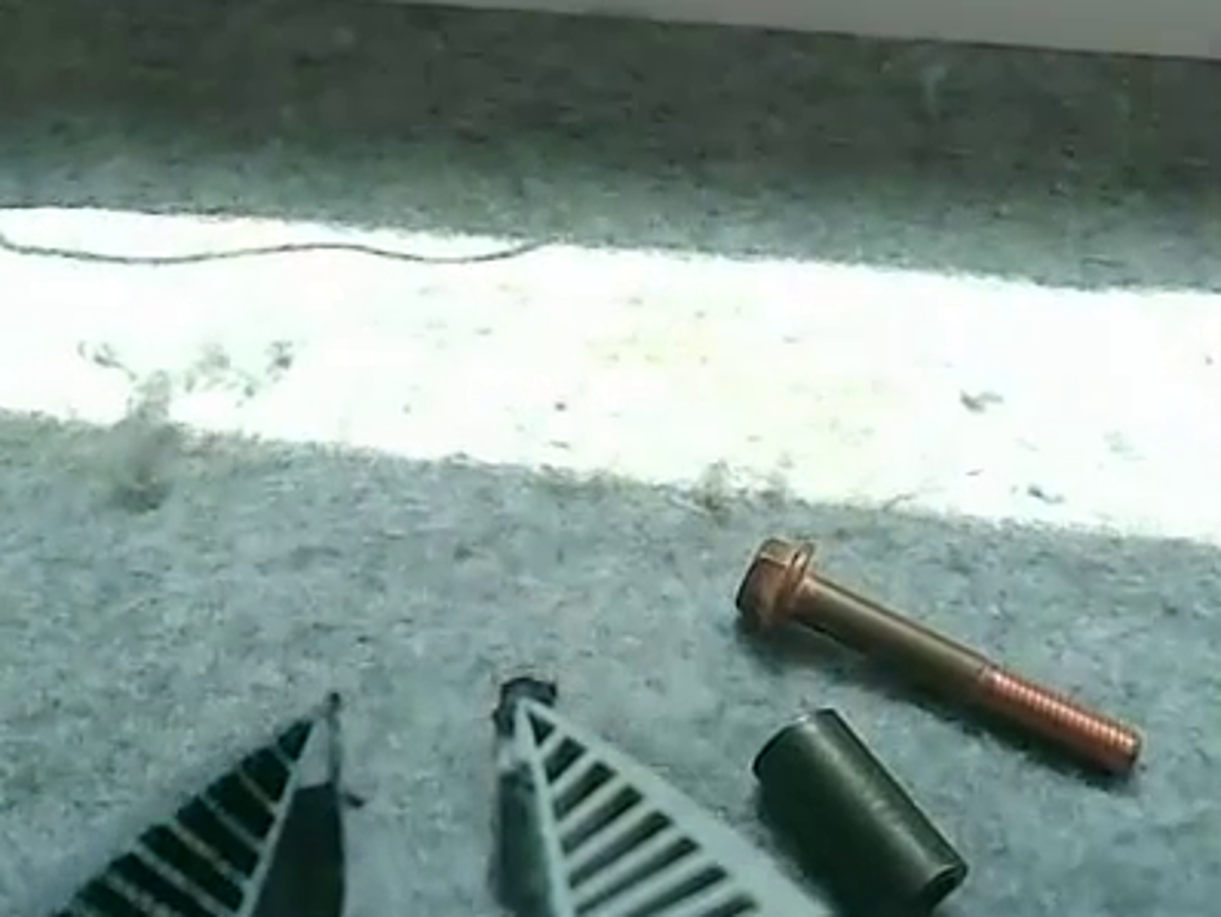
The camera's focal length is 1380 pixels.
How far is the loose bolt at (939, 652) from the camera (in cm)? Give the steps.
Actual size ≈ 7.5 cm
Opposite edges: (745, 573), (1140, 735)
Apparent size = √((1140 − 745)² + (735 − 573)²) = 427 px
Distance from the camera = focal length × actual size ÷ apparent size = 1380 × 7.5 ÷ 427 = 24.2 cm
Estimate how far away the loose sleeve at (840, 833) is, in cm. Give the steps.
Actual size ≈ 2.1 cm
Opposite edges: (805, 864), (897, 783)
Apparent size = √((897 − 805)² + (864 − 783)²) = 123 px
Distance from the camera = focal length × actual size ÷ apparent size = 1380 × 2.1 ÷ 123 = 23.6 cm
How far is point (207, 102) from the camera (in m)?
0.400
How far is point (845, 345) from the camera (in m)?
0.336
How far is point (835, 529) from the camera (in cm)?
29.3
